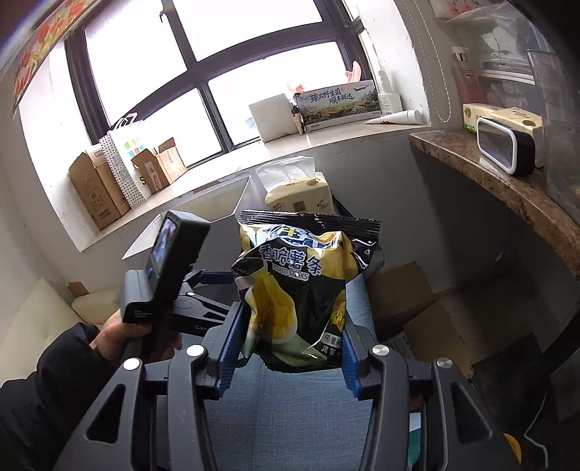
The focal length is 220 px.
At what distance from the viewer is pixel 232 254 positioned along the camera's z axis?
37.3 cm

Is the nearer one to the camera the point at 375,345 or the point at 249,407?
the point at 375,345

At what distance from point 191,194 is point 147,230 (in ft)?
0.553

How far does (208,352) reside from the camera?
7.5cm

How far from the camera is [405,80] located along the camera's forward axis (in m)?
0.443

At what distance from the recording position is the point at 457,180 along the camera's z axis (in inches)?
20.15

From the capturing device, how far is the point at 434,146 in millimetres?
353

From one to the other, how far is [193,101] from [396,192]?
1043 mm

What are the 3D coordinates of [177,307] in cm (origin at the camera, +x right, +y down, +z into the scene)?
(-10.1, 5.3, 18.6)

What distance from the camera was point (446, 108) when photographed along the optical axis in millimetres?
379

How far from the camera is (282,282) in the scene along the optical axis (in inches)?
3.80

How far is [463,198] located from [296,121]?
641 mm

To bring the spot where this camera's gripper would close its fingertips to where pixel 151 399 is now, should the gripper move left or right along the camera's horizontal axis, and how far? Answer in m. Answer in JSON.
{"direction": "left", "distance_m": 0.052}

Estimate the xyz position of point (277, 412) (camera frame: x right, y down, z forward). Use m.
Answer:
(-0.009, 0.176, 0.196)

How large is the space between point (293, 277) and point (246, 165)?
22.19 inches

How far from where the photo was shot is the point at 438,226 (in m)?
0.612

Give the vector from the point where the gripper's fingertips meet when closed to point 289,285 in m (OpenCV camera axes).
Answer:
(0.000, -0.022, -0.033)

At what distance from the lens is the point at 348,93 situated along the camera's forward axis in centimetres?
64.4

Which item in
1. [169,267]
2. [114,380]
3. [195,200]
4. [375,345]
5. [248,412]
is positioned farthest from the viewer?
[195,200]

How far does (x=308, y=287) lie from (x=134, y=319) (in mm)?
165

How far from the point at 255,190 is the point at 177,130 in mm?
880

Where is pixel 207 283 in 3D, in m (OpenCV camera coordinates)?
(-0.109, 0.045, 0.294)

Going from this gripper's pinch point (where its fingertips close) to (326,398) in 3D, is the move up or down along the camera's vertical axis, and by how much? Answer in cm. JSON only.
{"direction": "down", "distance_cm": 11.9}

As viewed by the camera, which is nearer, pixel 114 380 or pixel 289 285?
pixel 114 380

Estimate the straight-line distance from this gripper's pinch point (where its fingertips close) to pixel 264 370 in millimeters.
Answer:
162

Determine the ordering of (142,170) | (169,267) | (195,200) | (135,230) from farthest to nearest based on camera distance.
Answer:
(142,170) → (135,230) → (195,200) → (169,267)

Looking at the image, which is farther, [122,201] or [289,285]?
[122,201]
